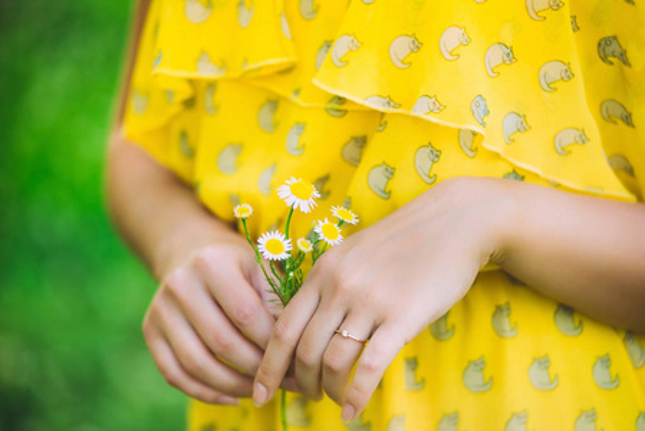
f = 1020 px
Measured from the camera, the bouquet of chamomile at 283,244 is 58.1 centimeters away.
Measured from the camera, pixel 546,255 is 60.1 centimeters away.
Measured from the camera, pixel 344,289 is 57.1 centimeters away.
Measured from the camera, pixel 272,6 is 66.5 centimeters away.
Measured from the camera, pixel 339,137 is 65.6 centimeters away.
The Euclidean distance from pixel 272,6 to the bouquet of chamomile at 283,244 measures 17.4 centimeters.
